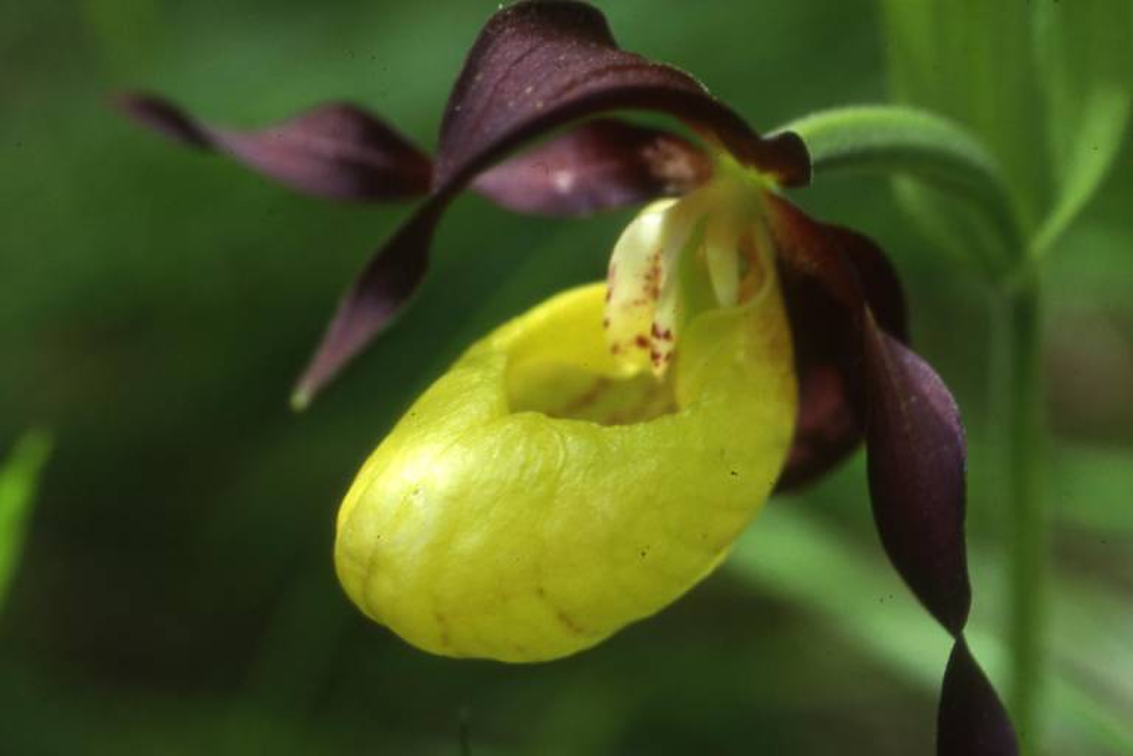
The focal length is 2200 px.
[INFO] width across the green flower stem at (1023, 498): 0.003 meters
[INFO] closer: the dark purple petal at (916, 476) or the green flower stem at (1023, 498): the dark purple petal
[INFO] width (the yellow slipper-shaped pouch at (565, 479)): 0.020 meters
[INFO] the dark purple petal at (916, 476) width (real): 0.006 meters
